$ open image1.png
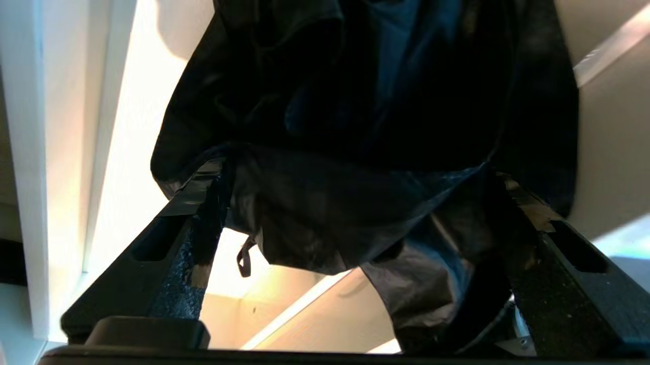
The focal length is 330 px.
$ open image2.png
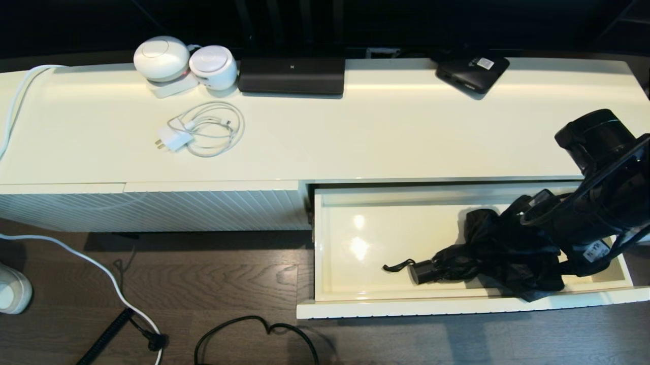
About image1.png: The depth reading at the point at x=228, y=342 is 39.0 cm.
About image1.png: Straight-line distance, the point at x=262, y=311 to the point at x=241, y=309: 4.9 cm.
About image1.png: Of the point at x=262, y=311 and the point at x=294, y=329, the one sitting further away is the point at x=262, y=311.
